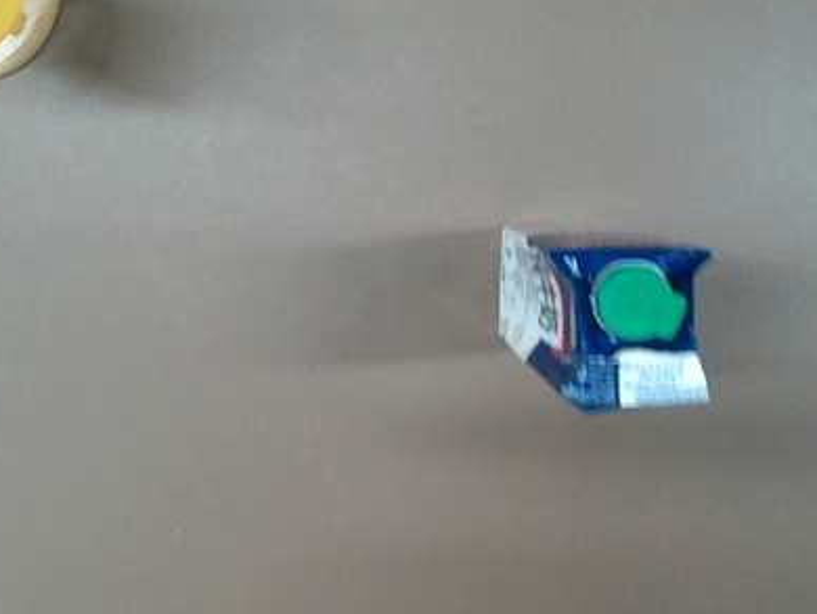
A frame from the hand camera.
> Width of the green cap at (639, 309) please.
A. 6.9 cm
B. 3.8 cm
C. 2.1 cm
B
